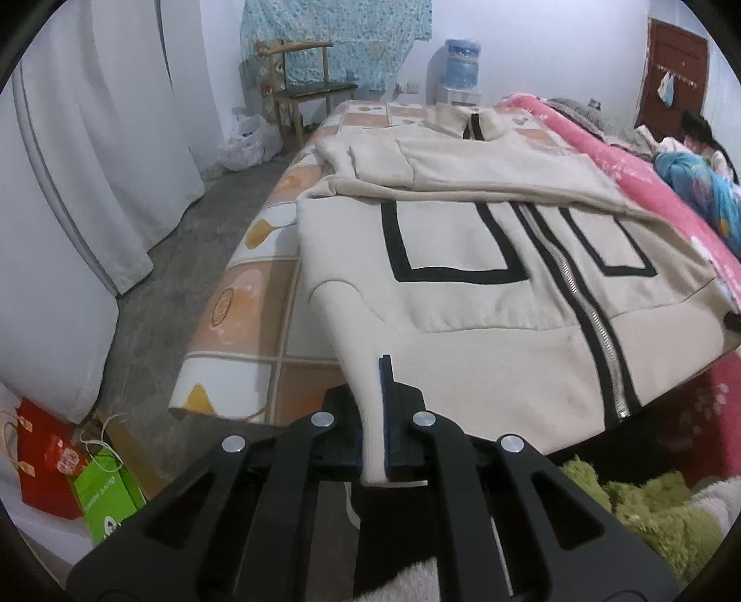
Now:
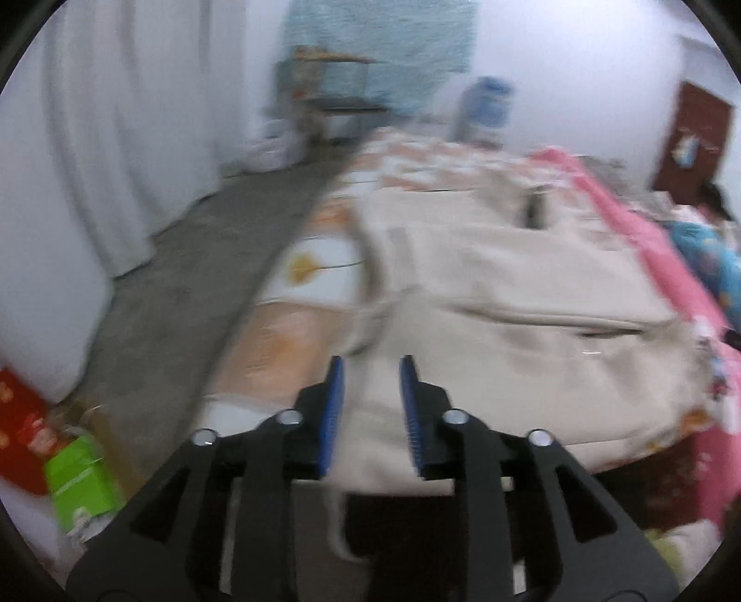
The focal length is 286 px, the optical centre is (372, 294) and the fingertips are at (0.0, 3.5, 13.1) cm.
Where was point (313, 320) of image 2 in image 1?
[266, 272]
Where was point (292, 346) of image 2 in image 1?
[246, 298]
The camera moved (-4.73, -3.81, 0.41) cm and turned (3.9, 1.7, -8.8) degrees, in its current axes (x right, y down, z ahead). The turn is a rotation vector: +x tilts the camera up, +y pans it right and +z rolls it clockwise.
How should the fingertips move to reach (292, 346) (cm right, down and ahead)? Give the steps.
Match in image 1: (246, 298)
Lens distortion: too large to triangulate
Depth ≈ 21.1 cm
Right of the camera ≈ -6.1 cm
Down from the camera ≈ 4.0 cm
From the fingertips = (right, down, depth) − fingertips = (-6.1, 4.0, 21.1) − (0.0, 3.5, 13.1) = (-6.1, 0.5, 8.0) cm
Would closing now pinch that exact spot? no
